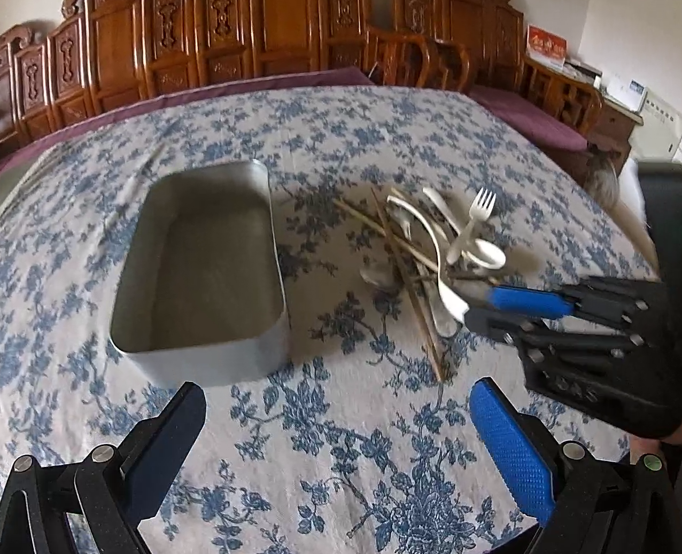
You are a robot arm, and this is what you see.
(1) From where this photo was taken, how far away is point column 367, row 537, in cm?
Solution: About 15.1 centimetres.
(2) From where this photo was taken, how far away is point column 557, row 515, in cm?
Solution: About 4.3 centimetres.
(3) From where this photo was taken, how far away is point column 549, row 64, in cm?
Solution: About 120.7 centimetres.
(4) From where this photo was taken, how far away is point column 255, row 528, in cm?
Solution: About 15.0 centimetres.
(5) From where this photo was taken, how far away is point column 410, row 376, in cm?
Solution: About 22.6 centimetres.
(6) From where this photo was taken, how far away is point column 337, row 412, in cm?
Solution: About 20.6 centimetres.
